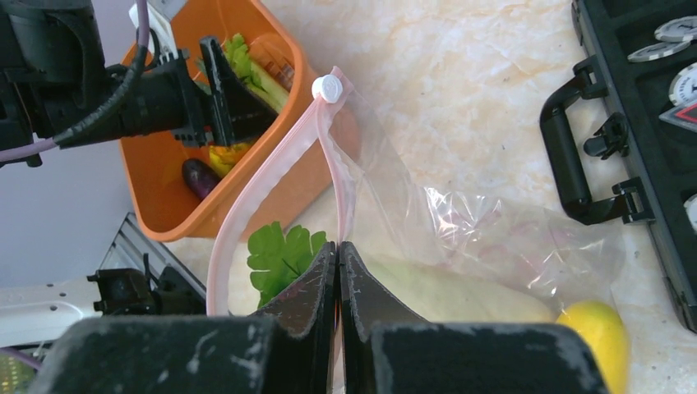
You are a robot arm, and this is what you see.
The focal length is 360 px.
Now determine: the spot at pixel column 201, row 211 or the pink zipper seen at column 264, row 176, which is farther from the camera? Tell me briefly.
Farther: the spot at pixel column 201, row 211

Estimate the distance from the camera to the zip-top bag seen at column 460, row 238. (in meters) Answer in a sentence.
The camera is 0.377 metres from the zip-top bag seen at column 460, row 238.

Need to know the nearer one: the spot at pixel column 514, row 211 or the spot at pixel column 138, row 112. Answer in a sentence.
The spot at pixel column 138, row 112 is closer.

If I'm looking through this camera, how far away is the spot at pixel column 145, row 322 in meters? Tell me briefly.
Close to 0.033 metres.

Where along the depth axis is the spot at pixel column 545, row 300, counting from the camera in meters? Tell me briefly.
0.330 metres from the camera.

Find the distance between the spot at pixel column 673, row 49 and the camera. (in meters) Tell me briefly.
Looks like 0.283 metres.

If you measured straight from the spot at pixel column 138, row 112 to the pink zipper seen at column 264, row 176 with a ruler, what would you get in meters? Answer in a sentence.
I get 0.200 metres.

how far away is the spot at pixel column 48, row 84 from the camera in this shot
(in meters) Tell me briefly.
Roughly 0.267 metres from the viewpoint.

